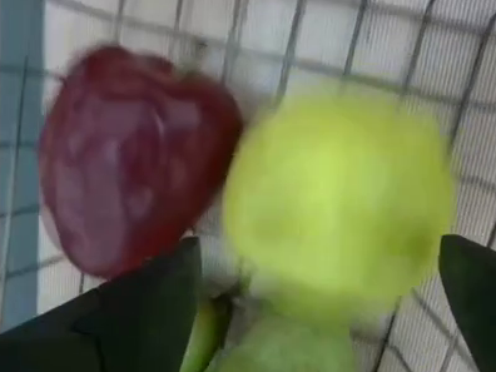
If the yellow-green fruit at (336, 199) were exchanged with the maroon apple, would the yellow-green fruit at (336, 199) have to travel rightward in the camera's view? no
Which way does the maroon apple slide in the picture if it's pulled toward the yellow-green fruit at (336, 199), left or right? right
